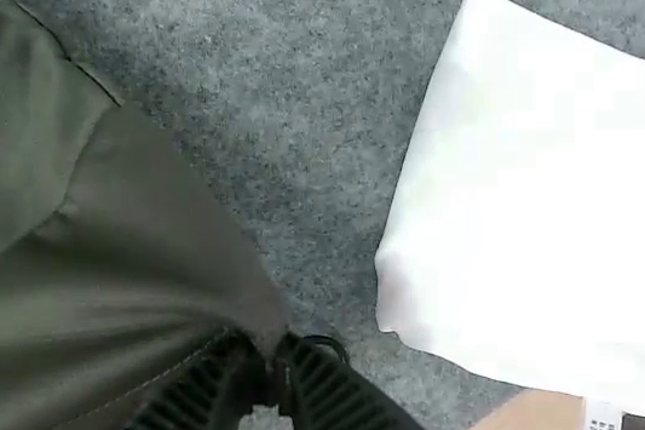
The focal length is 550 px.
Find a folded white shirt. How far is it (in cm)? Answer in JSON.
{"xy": [546, 193], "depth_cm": 23.1}
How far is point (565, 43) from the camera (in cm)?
22.9
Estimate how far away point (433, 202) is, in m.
0.227
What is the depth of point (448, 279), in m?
0.230
